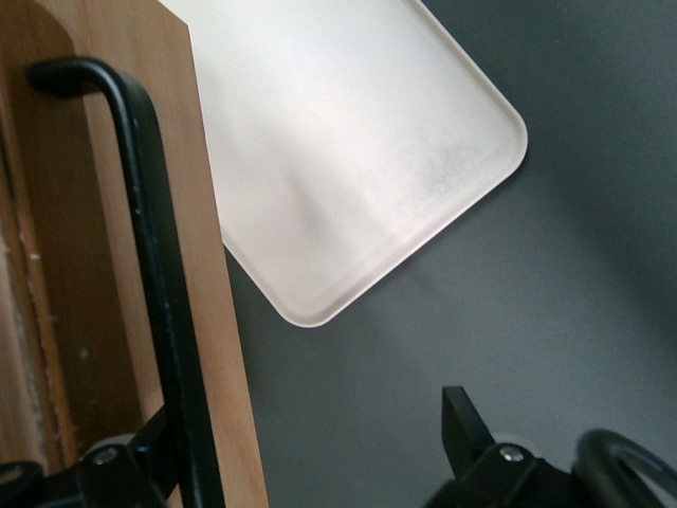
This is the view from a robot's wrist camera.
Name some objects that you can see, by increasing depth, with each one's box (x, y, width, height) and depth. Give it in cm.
1. wooden drawer: [0, 0, 268, 507], 12.2 cm
2. white plastic tray: [164, 0, 363, 327], 36.2 cm

